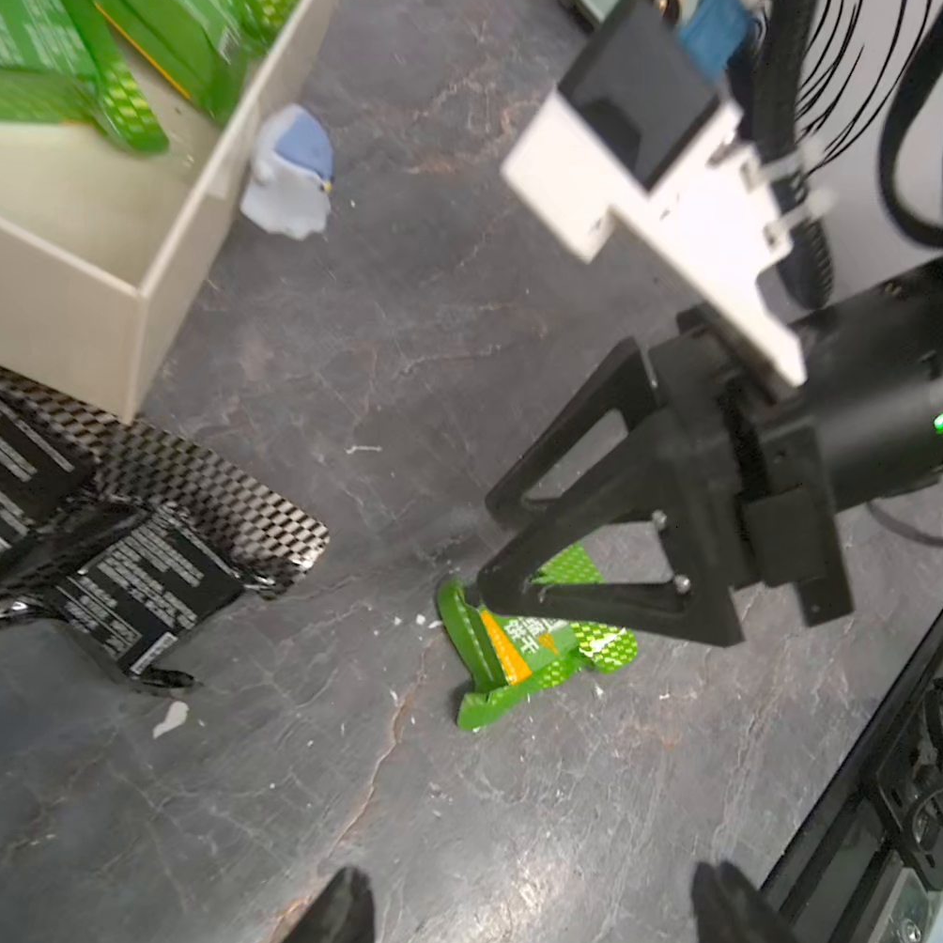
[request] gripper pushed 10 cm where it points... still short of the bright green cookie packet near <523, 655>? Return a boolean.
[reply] True
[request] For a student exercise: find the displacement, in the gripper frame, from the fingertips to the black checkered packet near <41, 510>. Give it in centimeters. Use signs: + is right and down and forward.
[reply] (-14, -1, 10)
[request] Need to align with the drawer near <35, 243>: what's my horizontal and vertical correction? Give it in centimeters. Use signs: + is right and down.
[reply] (-9, -8)
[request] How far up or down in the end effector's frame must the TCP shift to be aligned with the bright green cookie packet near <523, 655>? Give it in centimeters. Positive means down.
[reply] 6
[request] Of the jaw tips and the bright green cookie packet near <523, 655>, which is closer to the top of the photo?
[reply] The bright green cookie packet near <523, 655>
